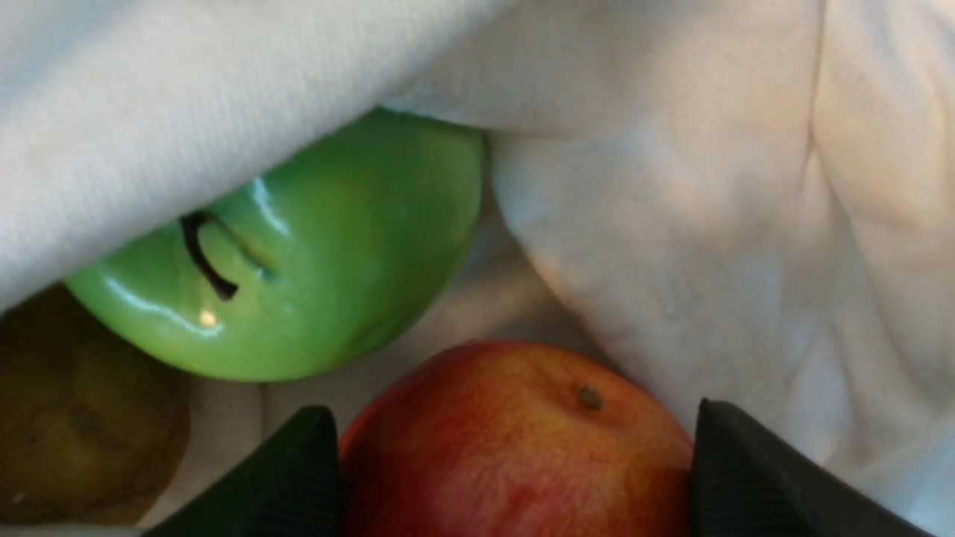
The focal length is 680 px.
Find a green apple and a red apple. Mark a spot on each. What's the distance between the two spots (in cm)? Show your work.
Green apple: pixel (313, 261), depth ~ 9.6 cm
Red apple: pixel (515, 440), depth ~ 11.0 cm
Difference across the image ~ 4.1 cm
Depth difference = 11.0 - 9.6 = 1.4 cm
Straight-line distance = sqrt(difference across the image**2 + depth difference**2) = sqrt(4.1**2 + 1.4**2) = 4.3 cm
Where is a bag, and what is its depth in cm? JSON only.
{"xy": [709, 186], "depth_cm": 14.0}
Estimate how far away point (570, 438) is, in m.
0.112
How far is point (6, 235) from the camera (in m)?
0.070
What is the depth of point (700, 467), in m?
0.112
